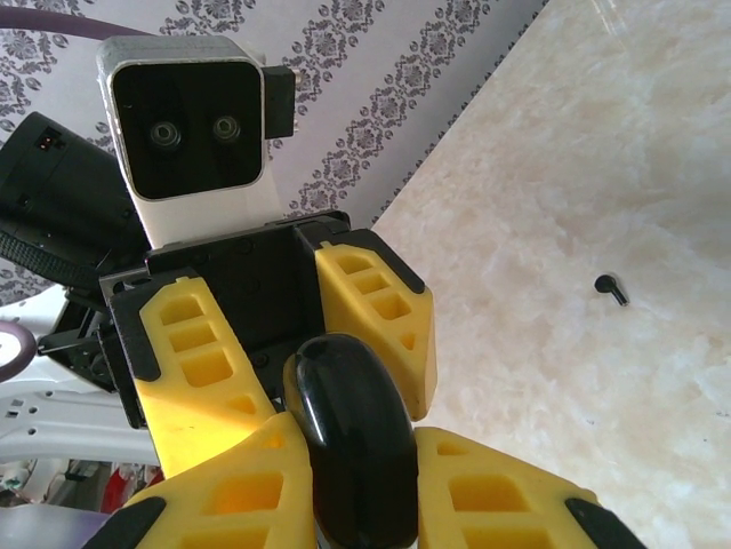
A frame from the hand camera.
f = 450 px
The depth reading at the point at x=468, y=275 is fifty-one centimetres.
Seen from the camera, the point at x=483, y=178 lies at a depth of fifty-seven centimetres.
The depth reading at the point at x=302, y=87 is sixty-four centimetres.
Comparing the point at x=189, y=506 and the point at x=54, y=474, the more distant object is the point at x=54, y=474.
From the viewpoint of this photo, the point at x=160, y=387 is ten centimetres away.
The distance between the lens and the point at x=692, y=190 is thirty-seven centimetres.
